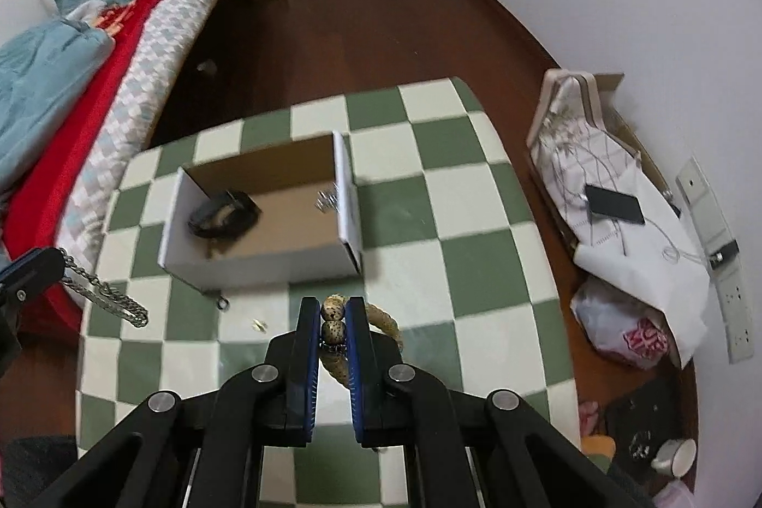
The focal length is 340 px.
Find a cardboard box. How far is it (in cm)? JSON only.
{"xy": [257, 264], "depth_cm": 28.9}
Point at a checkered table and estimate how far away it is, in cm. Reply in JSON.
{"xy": [465, 264], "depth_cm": 29.9}
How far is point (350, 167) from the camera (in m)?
0.363
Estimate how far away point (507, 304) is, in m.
0.271
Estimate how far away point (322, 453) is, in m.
0.243
